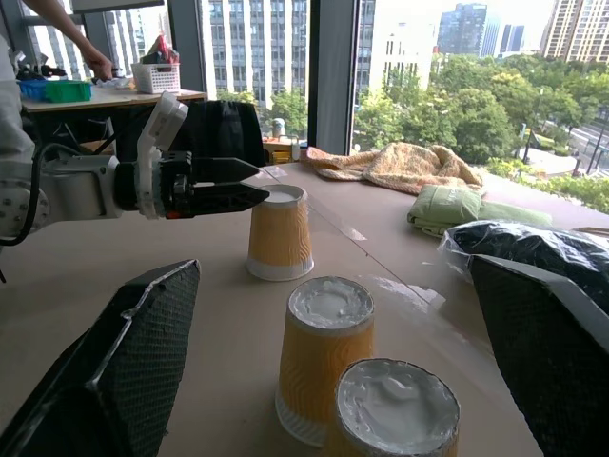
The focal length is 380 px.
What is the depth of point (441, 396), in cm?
16.6
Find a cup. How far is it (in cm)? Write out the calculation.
Position in the image: (280, 256)
Endpoints: (280, 184), (280, 280)
Span in the image = 280 - 184 = 96 px
Real span ≈ 10.1 cm
Depth = focal length × real span / span in the image = 380 × 10.1 / 96 = 40.0 cm
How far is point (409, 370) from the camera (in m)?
0.18
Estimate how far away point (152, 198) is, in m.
0.34
